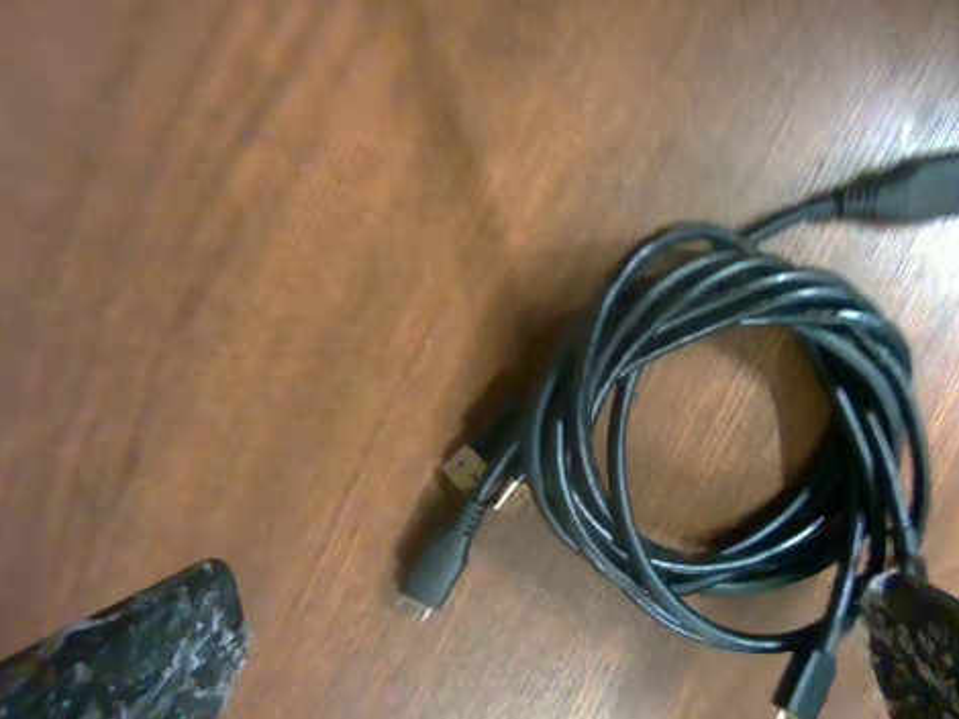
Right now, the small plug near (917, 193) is 7.3 in from the gripper tips.
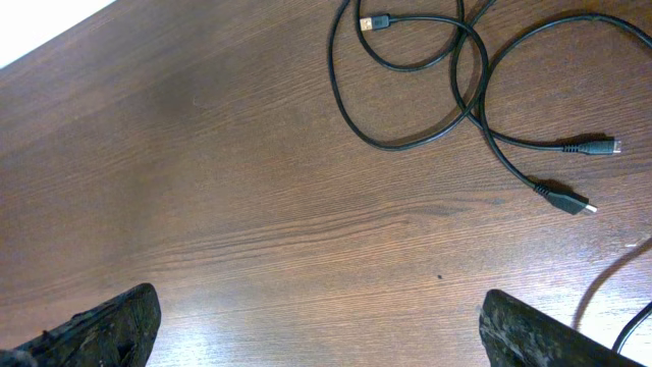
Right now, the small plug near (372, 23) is 13.8 in from the gripper tips.
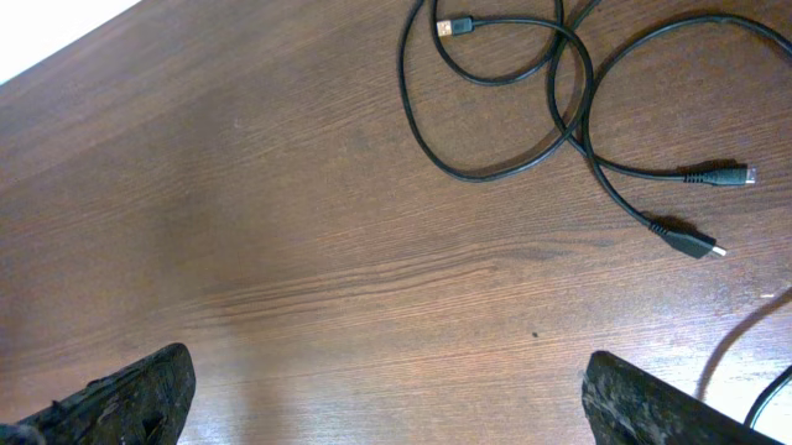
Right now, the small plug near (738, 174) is 13.6 in from the gripper tips.
